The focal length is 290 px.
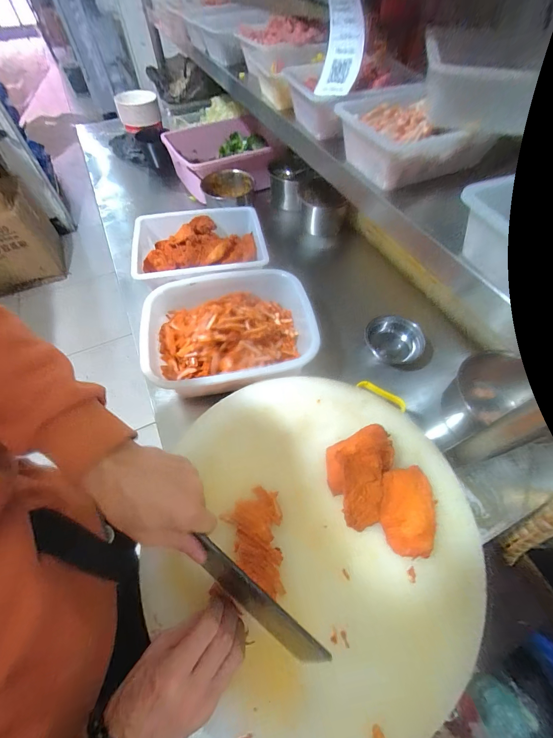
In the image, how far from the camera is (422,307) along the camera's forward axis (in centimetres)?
98.6

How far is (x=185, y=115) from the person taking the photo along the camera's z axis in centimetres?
121.6

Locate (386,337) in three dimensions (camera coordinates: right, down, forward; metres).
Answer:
(0.252, -0.071, 0.662)

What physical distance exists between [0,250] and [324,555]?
7.742 ft

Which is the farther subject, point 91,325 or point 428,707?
point 91,325

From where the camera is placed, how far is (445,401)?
1.887 feet

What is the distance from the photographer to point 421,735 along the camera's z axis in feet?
0.90

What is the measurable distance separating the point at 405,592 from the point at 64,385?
422 millimetres

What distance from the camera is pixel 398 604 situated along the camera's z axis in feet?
1.07

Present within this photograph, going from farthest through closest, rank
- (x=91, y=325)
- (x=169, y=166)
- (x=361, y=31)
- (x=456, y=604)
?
(x=91, y=325), (x=169, y=166), (x=361, y=31), (x=456, y=604)

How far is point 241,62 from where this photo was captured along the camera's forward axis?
2.316 feet

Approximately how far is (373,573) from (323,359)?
0.45 metres

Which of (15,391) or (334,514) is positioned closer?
(15,391)

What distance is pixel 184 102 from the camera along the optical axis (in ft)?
3.89

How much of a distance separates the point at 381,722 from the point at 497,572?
19.95 inches

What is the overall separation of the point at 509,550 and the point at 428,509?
438 mm

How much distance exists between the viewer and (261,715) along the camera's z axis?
0.28 metres

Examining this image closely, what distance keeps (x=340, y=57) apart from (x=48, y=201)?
252.4 centimetres

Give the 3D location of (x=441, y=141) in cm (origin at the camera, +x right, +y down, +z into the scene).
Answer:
(19.5, -26.9, 34.3)

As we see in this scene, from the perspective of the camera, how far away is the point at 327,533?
0.37 meters

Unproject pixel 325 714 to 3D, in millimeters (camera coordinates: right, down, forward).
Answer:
(48, 337, 283)

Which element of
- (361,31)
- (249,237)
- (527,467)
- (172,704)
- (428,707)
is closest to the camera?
(172,704)

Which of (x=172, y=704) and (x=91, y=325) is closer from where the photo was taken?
(x=172, y=704)
